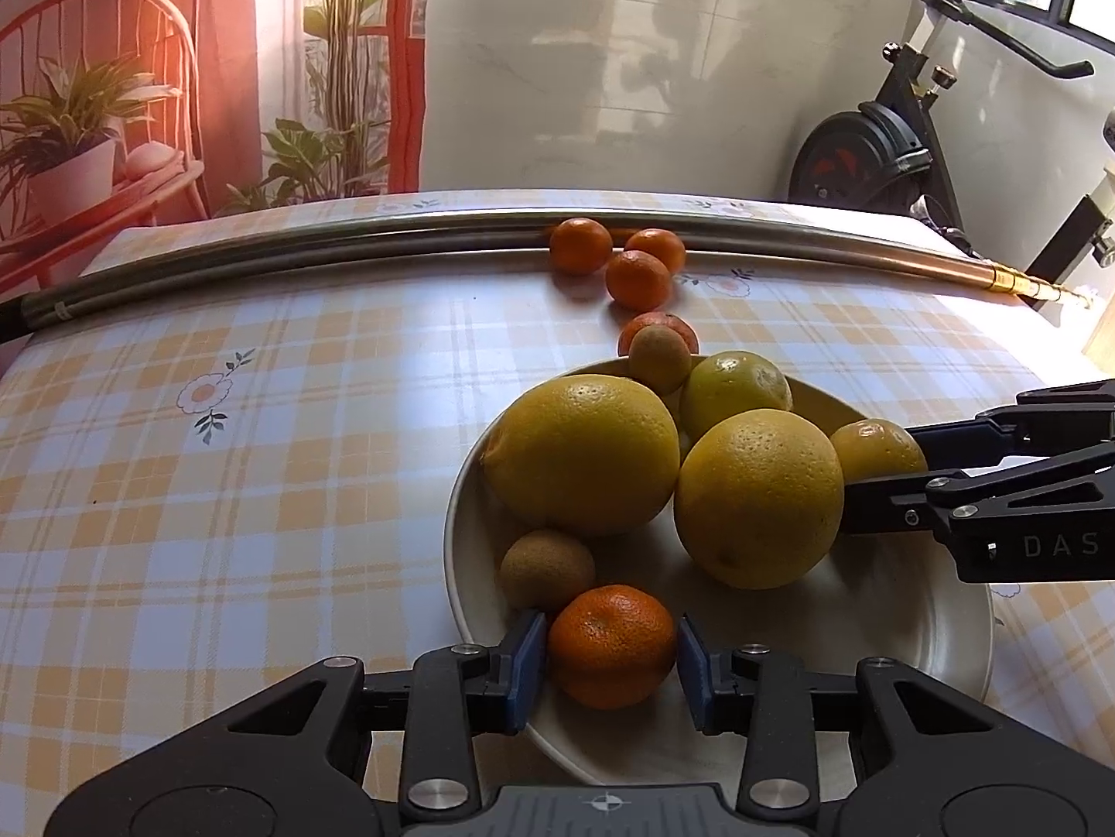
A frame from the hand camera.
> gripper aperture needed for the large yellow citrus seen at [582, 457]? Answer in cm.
around 6.0 cm
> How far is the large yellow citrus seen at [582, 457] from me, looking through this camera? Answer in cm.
around 17.2 cm
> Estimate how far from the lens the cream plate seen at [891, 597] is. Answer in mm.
around 202 mm
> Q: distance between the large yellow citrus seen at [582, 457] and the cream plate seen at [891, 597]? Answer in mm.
around 132 mm
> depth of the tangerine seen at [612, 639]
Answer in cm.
around 13.9 cm
